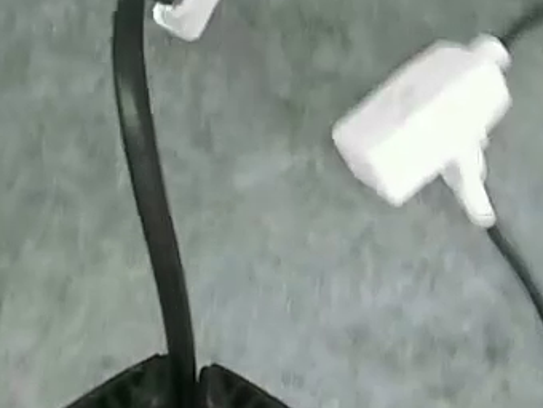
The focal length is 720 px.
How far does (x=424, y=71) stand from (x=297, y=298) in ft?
0.292

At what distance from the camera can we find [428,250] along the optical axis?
10.73 inches

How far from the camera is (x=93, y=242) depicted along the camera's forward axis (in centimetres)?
23.3

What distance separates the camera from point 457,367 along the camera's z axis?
0.958 ft

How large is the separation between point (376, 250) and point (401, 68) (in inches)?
2.54

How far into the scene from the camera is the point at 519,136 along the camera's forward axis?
0.892 ft

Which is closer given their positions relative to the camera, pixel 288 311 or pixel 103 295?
pixel 103 295

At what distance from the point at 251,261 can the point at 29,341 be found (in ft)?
0.262

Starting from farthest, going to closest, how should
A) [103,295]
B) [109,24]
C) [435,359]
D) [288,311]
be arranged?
1. [435,359]
2. [288,311]
3. [103,295]
4. [109,24]

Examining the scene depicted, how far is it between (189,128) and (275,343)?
0.283 feet

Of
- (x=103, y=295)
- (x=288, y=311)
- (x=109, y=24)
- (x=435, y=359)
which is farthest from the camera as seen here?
(x=435, y=359)

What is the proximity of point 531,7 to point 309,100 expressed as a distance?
0.085 meters

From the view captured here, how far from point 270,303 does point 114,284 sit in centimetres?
5.7

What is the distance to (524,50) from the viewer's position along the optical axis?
0.263 meters

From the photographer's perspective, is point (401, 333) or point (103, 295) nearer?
point (103, 295)

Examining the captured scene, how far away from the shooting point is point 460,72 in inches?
9.00

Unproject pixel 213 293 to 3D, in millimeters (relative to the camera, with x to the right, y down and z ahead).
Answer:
(-20, 31, 250)

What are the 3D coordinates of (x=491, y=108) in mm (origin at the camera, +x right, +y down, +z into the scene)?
(68, -29, 230)

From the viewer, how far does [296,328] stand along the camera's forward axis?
0.265m

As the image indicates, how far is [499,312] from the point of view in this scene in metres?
0.290

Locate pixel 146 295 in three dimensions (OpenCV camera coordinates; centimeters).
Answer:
(-4.3, 3.1, 24.3)

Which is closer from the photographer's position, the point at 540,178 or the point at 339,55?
the point at 339,55

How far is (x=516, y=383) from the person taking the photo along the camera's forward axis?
303 millimetres
